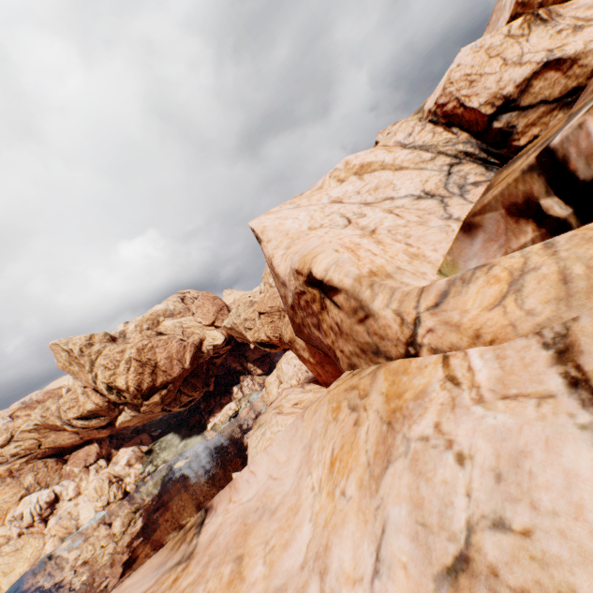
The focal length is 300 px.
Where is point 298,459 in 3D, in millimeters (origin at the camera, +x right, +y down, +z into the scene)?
(55, 4252, 7848)

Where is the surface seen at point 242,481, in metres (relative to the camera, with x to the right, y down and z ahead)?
(-1.59, 5.41, 8.83)

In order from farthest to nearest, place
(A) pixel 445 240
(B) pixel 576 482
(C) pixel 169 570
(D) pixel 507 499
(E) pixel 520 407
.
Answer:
(A) pixel 445 240 > (C) pixel 169 570 > (E) pixel 520 407 > (D) pixel 507 499 > (B) pixel 576 482

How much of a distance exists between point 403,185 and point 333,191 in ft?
13.0

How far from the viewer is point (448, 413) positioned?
521 centimetres

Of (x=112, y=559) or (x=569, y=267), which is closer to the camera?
(x=569, y=267)

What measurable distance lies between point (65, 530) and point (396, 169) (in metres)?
112

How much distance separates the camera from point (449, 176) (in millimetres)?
16020

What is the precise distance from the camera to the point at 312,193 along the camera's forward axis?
18.5 m

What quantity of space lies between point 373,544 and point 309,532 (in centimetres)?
160

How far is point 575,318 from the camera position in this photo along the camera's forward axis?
506 centimetres

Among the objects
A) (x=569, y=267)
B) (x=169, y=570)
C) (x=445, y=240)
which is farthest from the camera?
(x=445, y=240)

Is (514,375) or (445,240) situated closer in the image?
(514,375)

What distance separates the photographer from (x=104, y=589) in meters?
45.9

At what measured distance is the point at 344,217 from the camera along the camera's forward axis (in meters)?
14.4

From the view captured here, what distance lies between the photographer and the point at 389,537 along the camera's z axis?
180 inches

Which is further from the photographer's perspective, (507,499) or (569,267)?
(569,267)

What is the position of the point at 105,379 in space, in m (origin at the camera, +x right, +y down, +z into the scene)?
(-44.37, 19.30, 69.70)

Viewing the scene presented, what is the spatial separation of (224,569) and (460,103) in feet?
71.1

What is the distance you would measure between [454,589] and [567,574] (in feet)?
4.06

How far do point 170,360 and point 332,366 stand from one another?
2572 inches

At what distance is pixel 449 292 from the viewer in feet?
22.6

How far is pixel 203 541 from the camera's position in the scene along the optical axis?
756 centimetres
